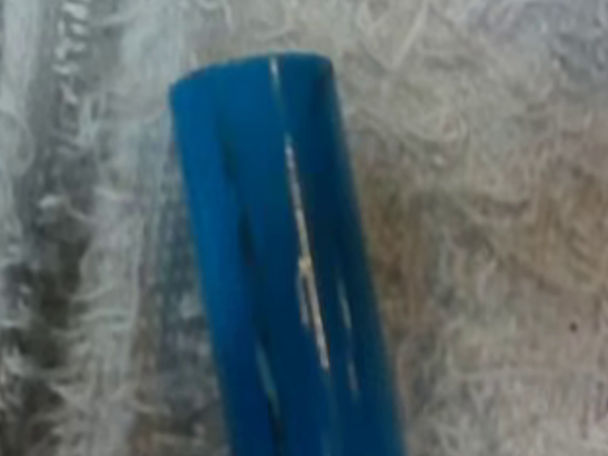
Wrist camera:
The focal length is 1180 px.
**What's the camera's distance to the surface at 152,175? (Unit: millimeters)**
133 mm

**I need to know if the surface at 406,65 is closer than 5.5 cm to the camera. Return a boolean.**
False

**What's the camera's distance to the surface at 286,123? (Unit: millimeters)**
118 mm

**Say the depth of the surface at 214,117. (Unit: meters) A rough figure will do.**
0.12 m

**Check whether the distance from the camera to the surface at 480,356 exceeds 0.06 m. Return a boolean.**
True

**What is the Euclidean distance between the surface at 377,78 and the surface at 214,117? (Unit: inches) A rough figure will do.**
1 in

